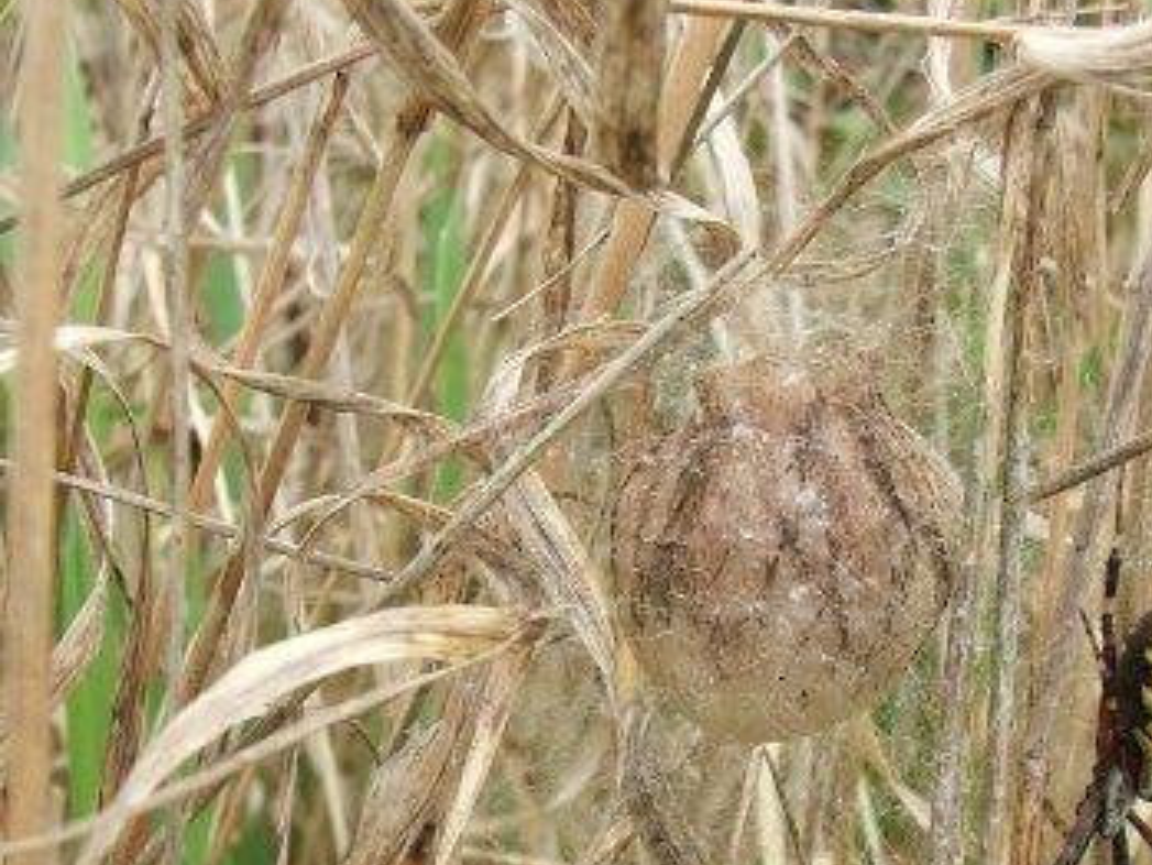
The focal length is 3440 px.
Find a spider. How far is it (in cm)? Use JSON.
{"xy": [1127, 761], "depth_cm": 24.7}
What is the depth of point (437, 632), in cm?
20.2
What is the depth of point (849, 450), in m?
0.207
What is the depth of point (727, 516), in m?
0.205
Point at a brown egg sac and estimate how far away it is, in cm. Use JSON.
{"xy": [783, 549], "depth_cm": 20.4}
